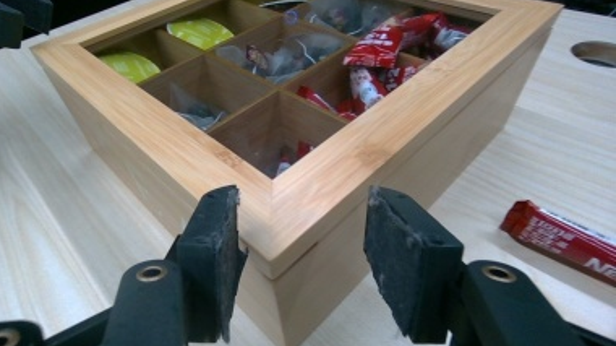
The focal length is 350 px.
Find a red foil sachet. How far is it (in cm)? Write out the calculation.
Position in the image: (543, 231)
Edges: (556, 258), (572, 223)
Apparent span = sqrt((572 - 556)^2 + (258 - 223)^2) = 38 px
Physical span: about 2.0 cm
Depth = focal length * physical span / apparent span = 350 * 2.0 / 38 = 18.4 cm
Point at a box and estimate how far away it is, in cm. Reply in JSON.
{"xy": [409, 145], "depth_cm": 13.6}
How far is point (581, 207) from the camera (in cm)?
20.8
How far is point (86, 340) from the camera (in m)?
0.061
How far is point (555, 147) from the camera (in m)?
0.243
